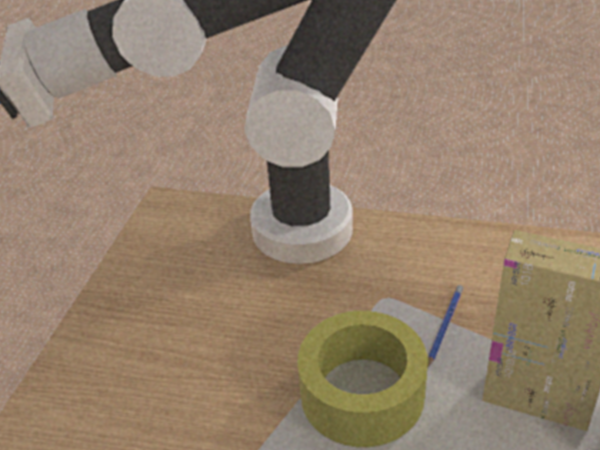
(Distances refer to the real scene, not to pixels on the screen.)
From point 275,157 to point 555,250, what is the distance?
0.290m

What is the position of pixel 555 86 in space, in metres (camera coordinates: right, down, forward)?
(0.910, -0.494, 2.564)

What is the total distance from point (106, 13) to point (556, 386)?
53.2 centimetres

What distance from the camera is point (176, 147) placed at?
2.382m

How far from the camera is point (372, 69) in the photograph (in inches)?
107.46

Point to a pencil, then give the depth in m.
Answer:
[445,325], 0.700 m

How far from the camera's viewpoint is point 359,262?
0.788 m

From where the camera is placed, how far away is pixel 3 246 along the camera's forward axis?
6.719 feet

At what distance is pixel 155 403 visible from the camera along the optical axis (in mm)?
662

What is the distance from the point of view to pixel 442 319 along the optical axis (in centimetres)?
71.5

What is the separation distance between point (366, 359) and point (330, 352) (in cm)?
4.3

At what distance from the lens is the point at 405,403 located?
589 mm

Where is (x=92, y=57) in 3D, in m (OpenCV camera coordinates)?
(-0.199, -0.161, 0.716)

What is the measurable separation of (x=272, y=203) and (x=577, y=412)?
36.8 centimetres

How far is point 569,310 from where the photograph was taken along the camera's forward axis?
0.535m
